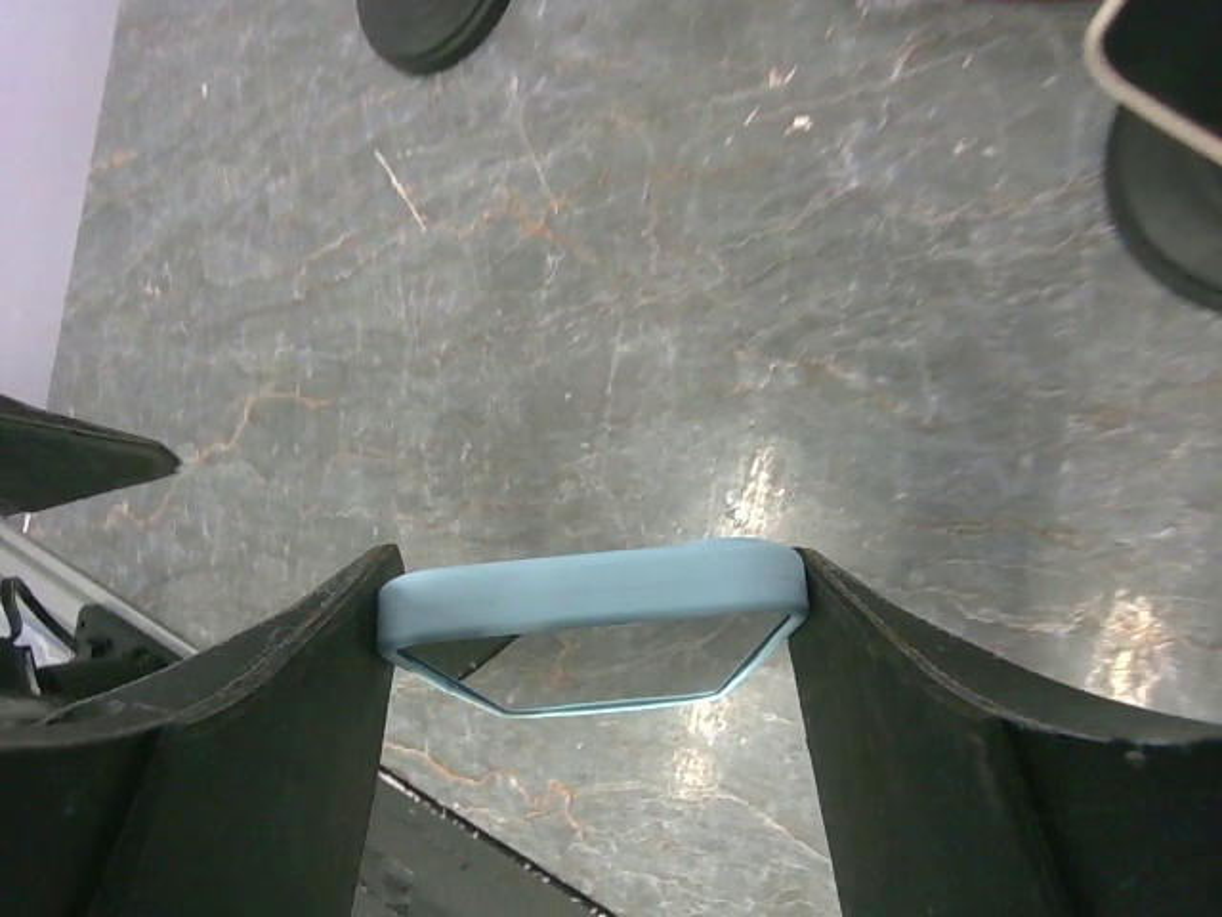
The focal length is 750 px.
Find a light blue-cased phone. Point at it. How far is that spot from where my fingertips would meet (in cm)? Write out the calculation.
Where the fingertips would meet: pixel (597, 564), depth ≈ 14.9 cm
Light blue-cased phone: pixel (728, 574), depth ≈ 11.9 cm
Ahead = object depth - fingertip depth = 11.9 - 14.9 = -3.0 cm
Right of the fingertips ≈ 2.1 cm
Down from the fingertips ≈ -0.3 cm
Straight-line distance = √(ahead² + right² + down²) = √((-3.0)² + 2.1² + (-0.3)²) = 3.7 cm
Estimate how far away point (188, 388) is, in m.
0.518
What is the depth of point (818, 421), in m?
0.296
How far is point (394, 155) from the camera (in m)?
0.428
